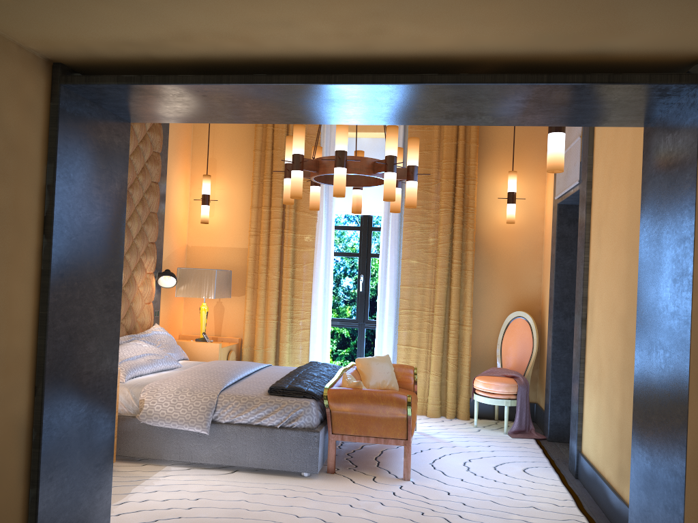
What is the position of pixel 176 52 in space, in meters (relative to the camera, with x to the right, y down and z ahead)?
(-0.65, -0.84, 2.29)

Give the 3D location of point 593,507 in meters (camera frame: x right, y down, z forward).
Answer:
(1.55, 1.48, 3.84)

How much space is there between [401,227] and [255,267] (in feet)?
5.37

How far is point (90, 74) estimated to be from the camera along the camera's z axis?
2598 mm

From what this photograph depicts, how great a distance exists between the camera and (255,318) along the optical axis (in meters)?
6.57

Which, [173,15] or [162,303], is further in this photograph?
[162,303]

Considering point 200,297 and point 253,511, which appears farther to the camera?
point 200,297

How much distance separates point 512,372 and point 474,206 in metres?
1.72

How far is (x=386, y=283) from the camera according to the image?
21.1 feet

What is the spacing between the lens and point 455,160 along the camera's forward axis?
6.25 m

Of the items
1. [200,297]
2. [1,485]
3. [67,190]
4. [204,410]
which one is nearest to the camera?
[1,485]

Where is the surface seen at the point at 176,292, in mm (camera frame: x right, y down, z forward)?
(-1748, 185, 6115)

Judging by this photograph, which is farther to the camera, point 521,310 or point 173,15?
point 521,310

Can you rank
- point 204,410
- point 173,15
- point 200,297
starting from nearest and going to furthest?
point 173,15
point 204,410
point 200,297

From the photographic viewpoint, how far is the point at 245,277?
6.74 metres

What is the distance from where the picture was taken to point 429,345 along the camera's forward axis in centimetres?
631

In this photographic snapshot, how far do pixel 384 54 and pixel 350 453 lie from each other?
3.39 meters

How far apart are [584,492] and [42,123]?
154 inches

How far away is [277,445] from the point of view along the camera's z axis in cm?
413

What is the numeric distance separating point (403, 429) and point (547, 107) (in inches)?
97.7

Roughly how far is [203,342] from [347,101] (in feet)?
13.5

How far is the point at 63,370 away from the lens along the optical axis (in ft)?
8.45

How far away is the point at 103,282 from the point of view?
285 centimetres
